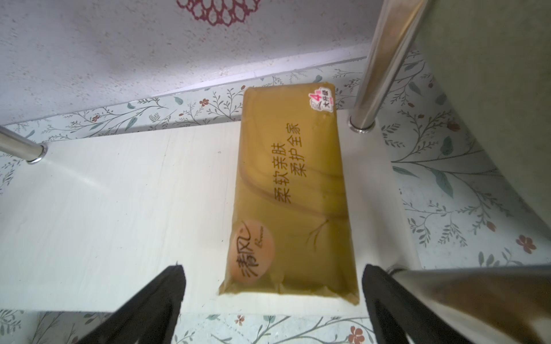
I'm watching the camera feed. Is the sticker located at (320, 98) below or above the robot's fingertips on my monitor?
above
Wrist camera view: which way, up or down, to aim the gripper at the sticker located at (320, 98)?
up
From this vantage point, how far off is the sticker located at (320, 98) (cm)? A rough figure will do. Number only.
16
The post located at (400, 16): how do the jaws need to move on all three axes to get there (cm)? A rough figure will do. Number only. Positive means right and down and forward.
8, -12, 10
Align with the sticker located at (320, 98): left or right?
right
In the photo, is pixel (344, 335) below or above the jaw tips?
below
